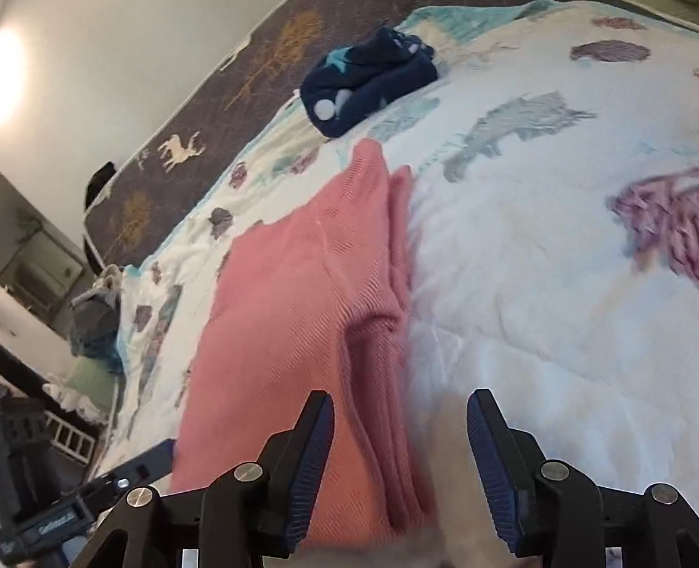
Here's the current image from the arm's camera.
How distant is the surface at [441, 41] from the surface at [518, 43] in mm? That's roughly 381 millimeters.
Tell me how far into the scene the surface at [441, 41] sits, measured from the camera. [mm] Maybe 750 millimeters.
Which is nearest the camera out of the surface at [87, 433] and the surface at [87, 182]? It's the surface at [87, 182].
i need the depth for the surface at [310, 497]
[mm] The depth is 84 millimeters.
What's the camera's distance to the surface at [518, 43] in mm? 439 millimeters from the camera.
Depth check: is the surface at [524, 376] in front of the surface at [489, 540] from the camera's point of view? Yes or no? No
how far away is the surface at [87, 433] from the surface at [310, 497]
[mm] The distance is about 4416 millimeters.
